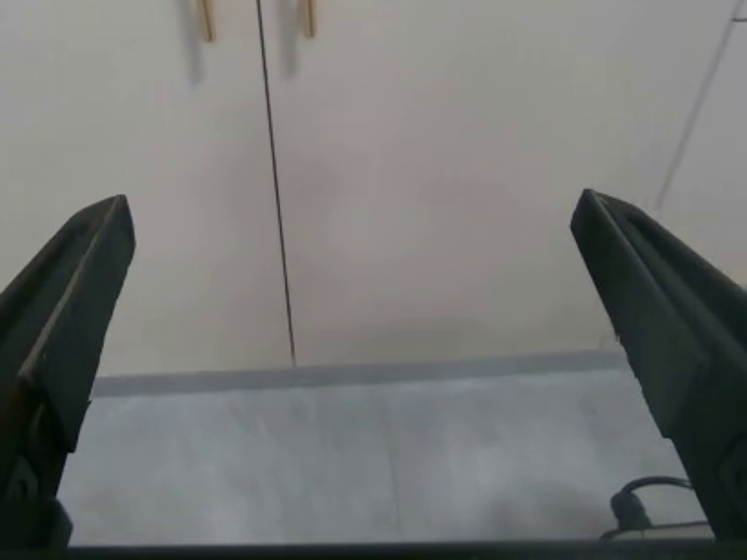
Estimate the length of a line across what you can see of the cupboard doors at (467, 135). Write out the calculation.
True span: about 40.2 cm
Endpoints: (277, 135), (678, 135)
Span in pixels = 678 - 277 = 401 px
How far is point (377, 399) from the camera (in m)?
0.870
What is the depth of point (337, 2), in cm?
47.9
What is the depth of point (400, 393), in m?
0.874
